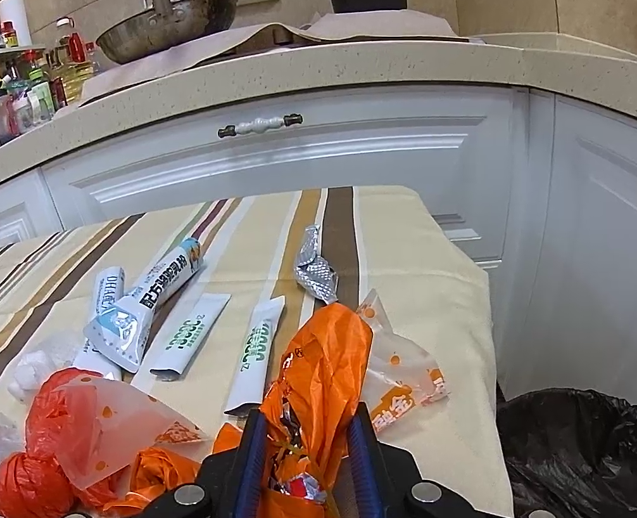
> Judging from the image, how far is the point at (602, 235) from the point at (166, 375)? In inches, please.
20.0 inches
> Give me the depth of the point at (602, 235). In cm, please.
40.5 centimetres
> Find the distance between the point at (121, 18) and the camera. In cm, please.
87.7 centimetres
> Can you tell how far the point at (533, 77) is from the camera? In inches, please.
18.3 inches
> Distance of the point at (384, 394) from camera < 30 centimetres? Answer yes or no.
yes
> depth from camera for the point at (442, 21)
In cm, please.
61.9 centimetres
